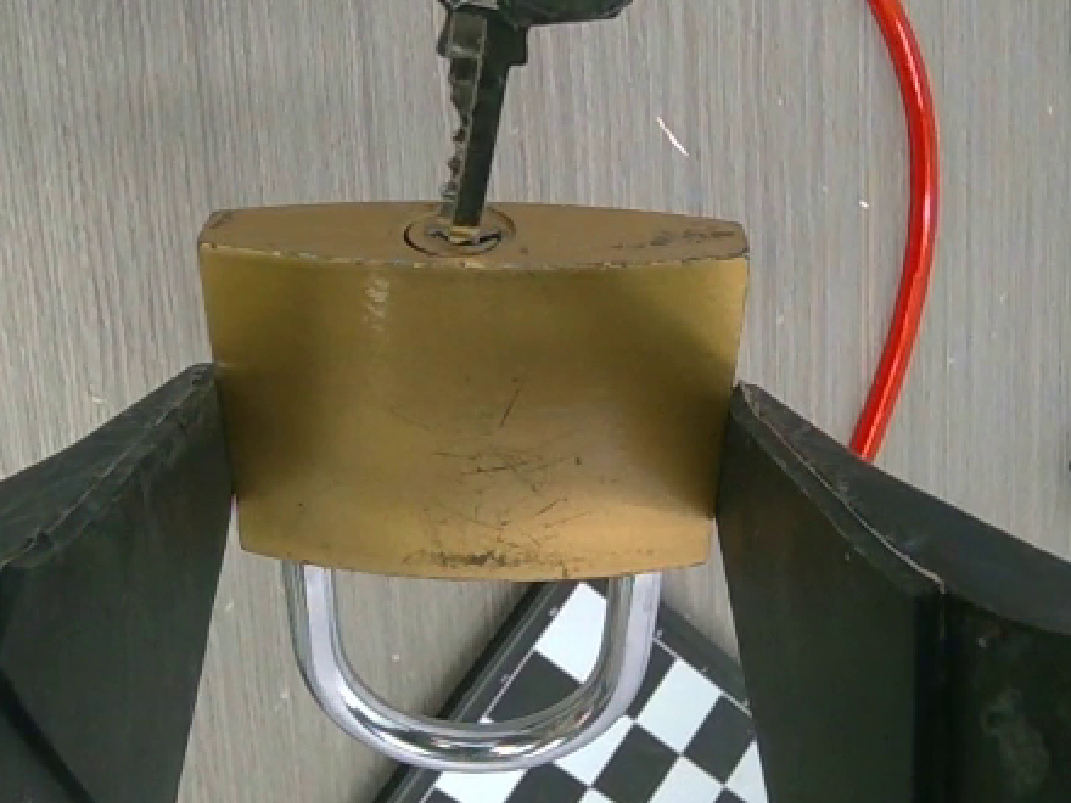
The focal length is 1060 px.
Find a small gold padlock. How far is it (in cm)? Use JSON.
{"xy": [473, 390], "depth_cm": 12.9}
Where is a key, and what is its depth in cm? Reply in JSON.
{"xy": [480, 42], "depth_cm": 11.2}
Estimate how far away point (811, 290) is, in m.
0.532
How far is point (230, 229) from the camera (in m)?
0.134
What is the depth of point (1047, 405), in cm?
62.1
